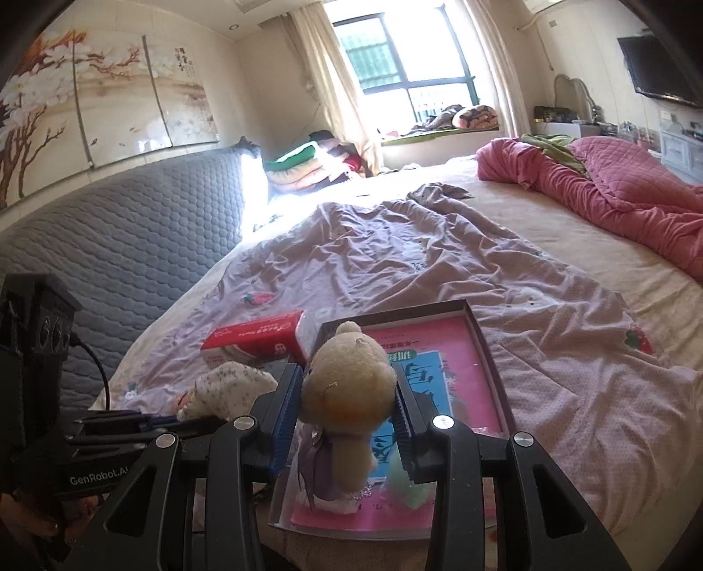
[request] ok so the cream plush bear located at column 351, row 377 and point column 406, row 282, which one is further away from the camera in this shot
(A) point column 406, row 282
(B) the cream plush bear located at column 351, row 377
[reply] A
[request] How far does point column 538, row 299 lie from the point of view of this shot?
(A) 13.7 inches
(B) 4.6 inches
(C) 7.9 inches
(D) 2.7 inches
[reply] A
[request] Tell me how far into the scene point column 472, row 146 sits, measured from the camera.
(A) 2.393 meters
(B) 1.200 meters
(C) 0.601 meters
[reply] A
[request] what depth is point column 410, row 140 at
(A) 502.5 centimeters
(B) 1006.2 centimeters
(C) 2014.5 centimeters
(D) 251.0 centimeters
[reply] D
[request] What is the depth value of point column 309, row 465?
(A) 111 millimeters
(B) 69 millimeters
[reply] A
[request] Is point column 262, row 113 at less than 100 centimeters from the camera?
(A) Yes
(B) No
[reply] B
